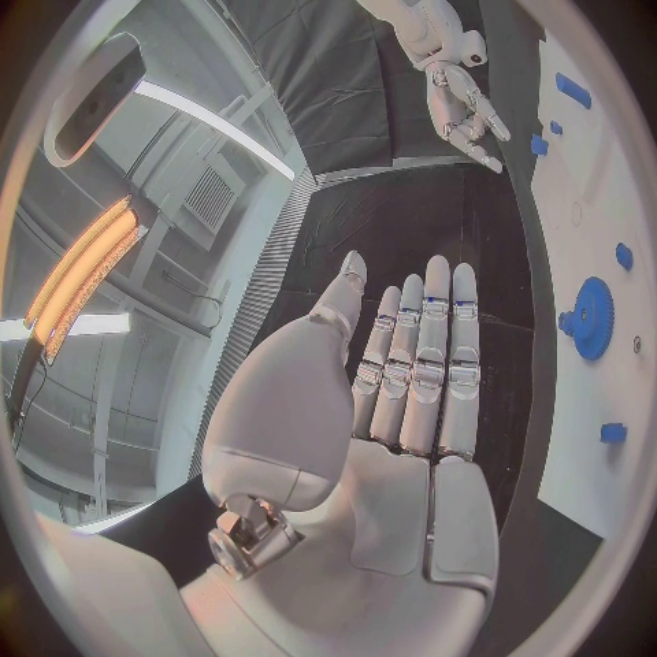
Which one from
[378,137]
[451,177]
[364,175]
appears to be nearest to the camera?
[451,177]

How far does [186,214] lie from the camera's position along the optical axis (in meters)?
1.58

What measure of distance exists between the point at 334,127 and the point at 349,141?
0.420 ft

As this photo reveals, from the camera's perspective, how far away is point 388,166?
1065mm

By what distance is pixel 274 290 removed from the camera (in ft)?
4.14

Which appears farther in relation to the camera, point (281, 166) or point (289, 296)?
point (281, 166)

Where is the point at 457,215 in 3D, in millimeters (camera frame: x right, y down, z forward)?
(606, -440, 716)

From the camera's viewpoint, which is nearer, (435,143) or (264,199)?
(435,143)

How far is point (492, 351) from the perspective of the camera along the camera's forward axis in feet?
1.67

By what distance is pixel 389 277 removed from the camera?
82.5 centimetres

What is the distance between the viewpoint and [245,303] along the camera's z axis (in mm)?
1452

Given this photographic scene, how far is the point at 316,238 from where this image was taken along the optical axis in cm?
119.4

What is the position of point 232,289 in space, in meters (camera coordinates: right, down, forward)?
(-0.974, -0.315, 1.654)

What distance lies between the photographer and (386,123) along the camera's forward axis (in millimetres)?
852

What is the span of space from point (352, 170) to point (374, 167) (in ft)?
0.63

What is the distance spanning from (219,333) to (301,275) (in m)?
0.96

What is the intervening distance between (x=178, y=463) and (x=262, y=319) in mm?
1524
